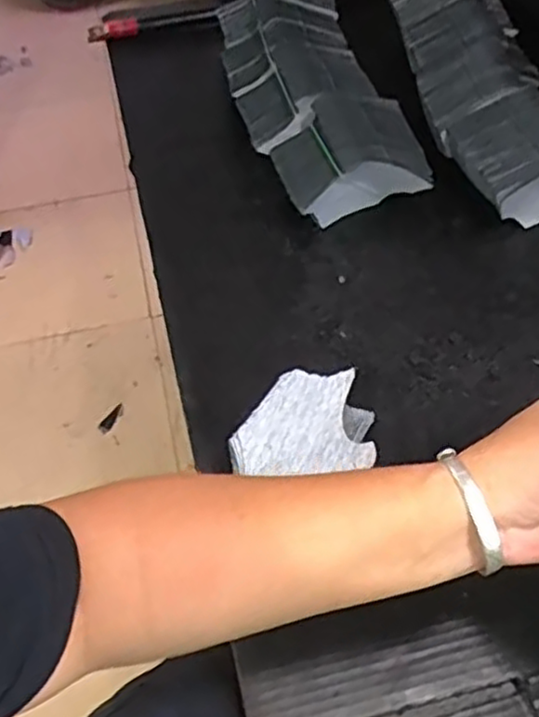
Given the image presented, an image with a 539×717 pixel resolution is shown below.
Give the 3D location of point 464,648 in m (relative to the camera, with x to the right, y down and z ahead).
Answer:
(0.144, 0.216, 0.515)

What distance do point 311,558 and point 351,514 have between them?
28mm

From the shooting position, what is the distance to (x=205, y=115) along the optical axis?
35.06 inches

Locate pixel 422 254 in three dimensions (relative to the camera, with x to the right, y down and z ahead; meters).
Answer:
(0.164, -0.110, 0.767)

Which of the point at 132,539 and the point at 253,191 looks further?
the point at 253,191

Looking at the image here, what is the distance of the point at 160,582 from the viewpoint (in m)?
0.32

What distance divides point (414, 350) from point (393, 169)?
0.651 feet

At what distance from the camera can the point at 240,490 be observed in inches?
13.69

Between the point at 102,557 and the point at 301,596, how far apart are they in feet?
0.32

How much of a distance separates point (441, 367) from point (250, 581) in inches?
16.01

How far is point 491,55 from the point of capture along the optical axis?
80.9 cm

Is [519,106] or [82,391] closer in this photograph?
[519,106]

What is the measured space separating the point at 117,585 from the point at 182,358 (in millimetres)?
385

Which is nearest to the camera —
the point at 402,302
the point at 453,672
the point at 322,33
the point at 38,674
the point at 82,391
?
the point at 38,674

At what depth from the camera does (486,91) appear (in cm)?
77.5

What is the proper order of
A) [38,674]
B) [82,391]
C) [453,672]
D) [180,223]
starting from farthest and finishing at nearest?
[82,391] → [180,223] → [453,672] → [38,674]

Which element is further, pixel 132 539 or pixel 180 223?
pixel 180 223

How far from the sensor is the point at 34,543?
1.070ft

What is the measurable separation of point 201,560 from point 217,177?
0.58 m

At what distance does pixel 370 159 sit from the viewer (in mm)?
732

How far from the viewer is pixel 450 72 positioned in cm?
82.2

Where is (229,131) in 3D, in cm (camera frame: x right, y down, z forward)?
(-4.8, -26.8, 85.0)

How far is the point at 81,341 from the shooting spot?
1.68 metres
